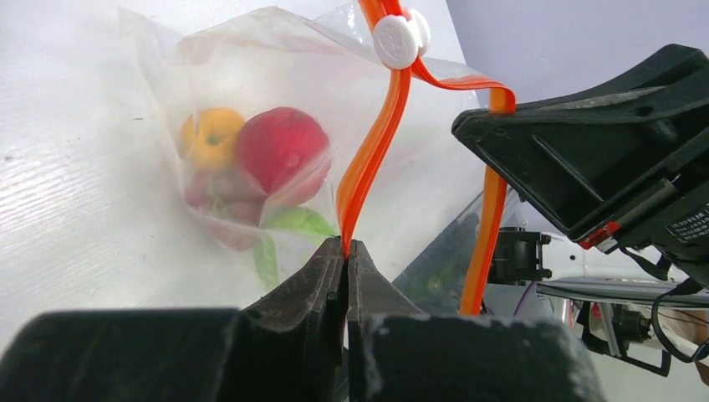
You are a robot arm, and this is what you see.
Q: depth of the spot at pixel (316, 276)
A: The estimated depth of the spot at pixel (316, 276) from the camera is 98 mm.
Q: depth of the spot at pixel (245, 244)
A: The estimated depth of the spot at pixel (245, 244) from the camera is 359 mm.
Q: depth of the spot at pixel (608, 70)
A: The estimated depth of the spot at pixel (608, 70) from the camera is 613 mm.
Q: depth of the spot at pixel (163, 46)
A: The estimated depth of the spot at pixel (163, 46) from the camera is 331 mm.
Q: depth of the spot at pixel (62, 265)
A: The estimated depth of the spot at pixel (62, 265) from the camera is 269 mm.
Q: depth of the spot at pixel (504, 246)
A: The estimated depth of the spot at pixel (504, 246) from the camera is 509 mm.
